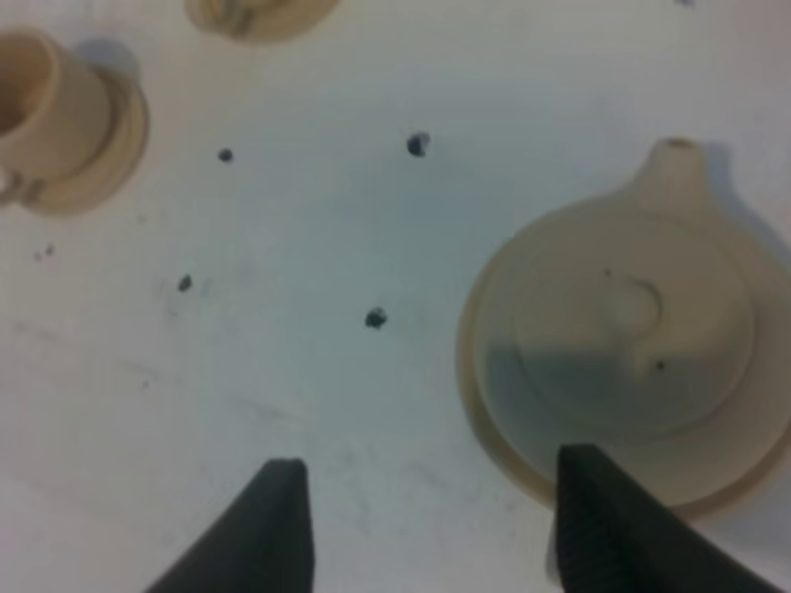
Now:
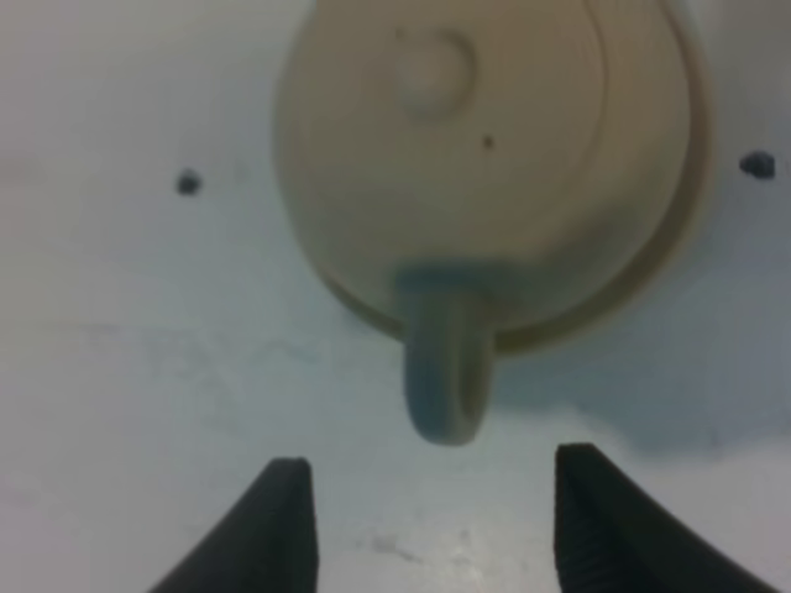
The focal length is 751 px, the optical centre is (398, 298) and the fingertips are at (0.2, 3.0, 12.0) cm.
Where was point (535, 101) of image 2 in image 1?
[701, 347]
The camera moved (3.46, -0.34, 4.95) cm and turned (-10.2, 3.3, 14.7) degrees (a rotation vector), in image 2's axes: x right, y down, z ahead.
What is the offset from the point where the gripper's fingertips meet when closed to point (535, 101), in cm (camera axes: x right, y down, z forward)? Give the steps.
Match in image 1: (701, 347)
Lens distortion: small
Corrected for the turn = (701, 347) rotated by (10.2, -3.3, -14.7) degrees = (641, 142)
Parallax in x = 641 - 535 = 106 px
Pixels from centre = 641 - 398 = 243 px
Depth = (focal length * move right - pixels from centre * move ahead) / parallax = (751 * 3.46 - 243 * 4.95) / 106 = (2598.46 - 1202.85) / 106 = 1395.61 / 106 = 13.2 cm
Right of the camera = (x - centre x) * depth / focal length = (535 - 398) * 13.2 / 751 = 2.4 cm
Down from the camera = (y - centre y) * depth / focal length = (101 - 298) * 13.2 / 751 = -3.5 cm
From the fingertips = (right, down, depth) - fingertips = (2.4, -3.5, 13.2) - (0.2, 3.0, 12.0) = (2.2, -6.5, 1.2) cm
Would the fingertips close on that exact spot? no
